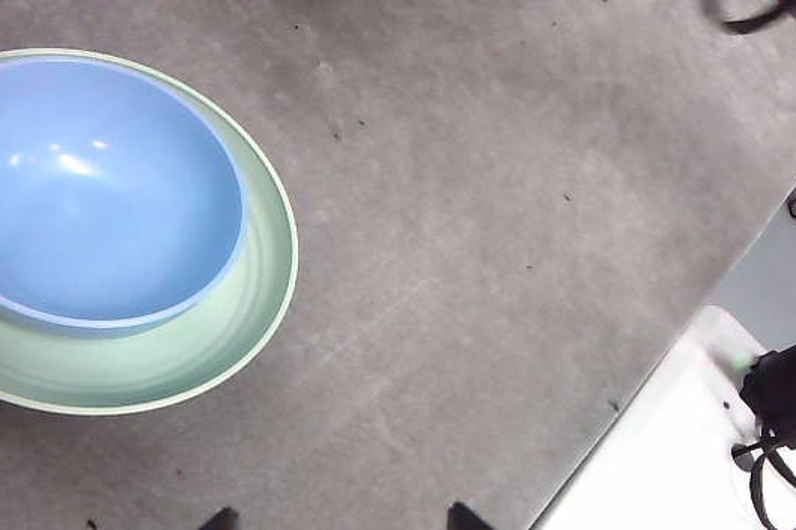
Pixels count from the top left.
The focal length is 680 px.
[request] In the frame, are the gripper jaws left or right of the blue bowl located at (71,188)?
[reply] Right
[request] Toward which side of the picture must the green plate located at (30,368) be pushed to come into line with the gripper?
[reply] Right
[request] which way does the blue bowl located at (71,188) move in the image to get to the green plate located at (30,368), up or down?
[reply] Down
